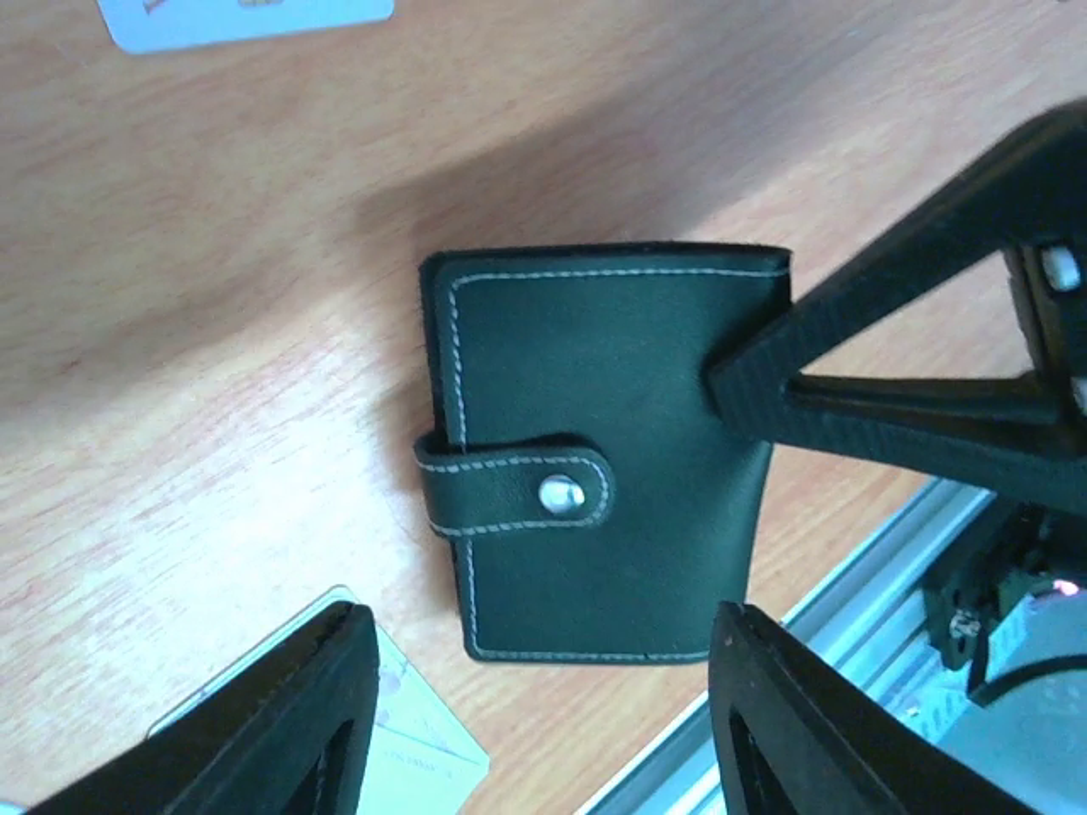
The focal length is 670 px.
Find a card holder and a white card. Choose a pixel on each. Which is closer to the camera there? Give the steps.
Card holder: at (595, 496), depth ≈ 15.1 cm
White card: at (145, 26), depth ≈ 11.8 cm
Depths: 11.8 < 15.1
Closer to the camera: white card
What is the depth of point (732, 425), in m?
0.14
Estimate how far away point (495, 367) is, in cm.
14.1
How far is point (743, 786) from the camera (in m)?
0.08
